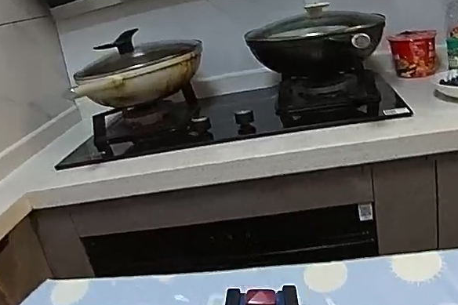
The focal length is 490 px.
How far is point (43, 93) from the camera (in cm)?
125.4
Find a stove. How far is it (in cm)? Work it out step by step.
Pixel: (296, 98)
Opposite edges: (93, 132), (391, 86)
Apparent size = √((391 - 93)² + (132 - 86)²) = 302 px
Physical size ≈ 70.7 cm
Depth = focal length · physical size / apparent size = 490 · 70.7 / 302 = 114.7 cm
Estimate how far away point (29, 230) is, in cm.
90.7
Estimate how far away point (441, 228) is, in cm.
88.6
